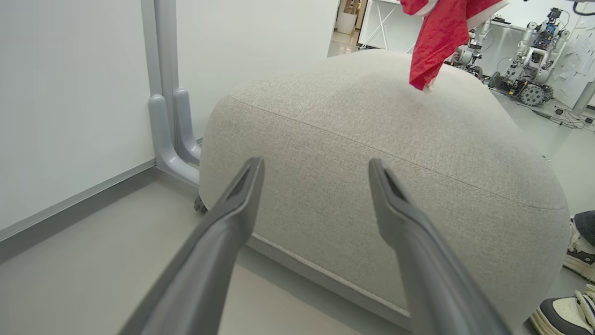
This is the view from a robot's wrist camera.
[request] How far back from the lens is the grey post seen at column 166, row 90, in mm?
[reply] Close to 647 mm.
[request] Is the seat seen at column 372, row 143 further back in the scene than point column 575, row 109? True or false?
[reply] false
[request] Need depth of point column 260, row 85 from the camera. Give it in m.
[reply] About 0.461 m.
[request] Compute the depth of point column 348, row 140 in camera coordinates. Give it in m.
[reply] Its depth is about 0.360 m.
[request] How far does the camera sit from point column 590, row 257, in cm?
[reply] Estimated at 59.4 cm.
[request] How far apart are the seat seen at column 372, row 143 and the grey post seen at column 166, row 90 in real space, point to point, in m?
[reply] Straight line: 0.539 m.
